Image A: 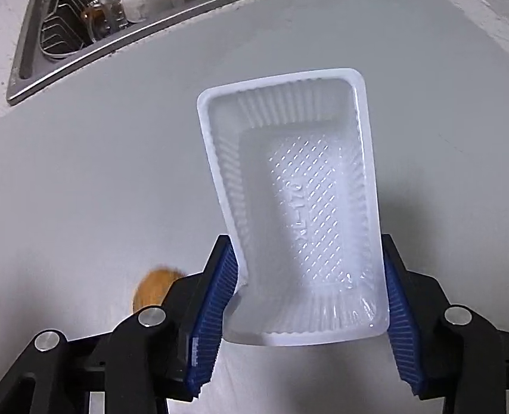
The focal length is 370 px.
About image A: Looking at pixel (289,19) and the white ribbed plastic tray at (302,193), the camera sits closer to the white ribbed plastic tray at (302,193).
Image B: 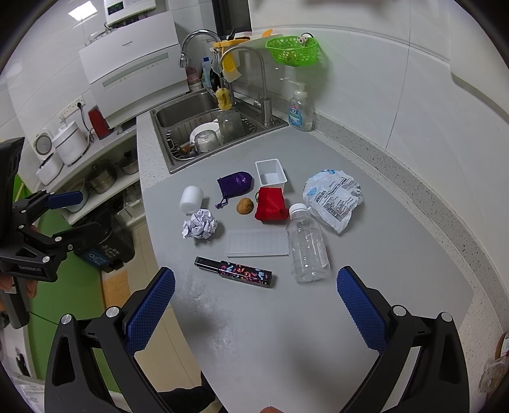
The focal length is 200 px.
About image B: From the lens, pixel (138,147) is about 0.627 m away.
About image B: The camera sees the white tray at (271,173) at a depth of 0.442 m.
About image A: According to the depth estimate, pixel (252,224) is 0.127 m from the camera.
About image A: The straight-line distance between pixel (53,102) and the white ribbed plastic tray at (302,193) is 0.250 m.
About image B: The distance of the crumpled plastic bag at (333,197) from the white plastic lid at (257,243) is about 0.153 m.
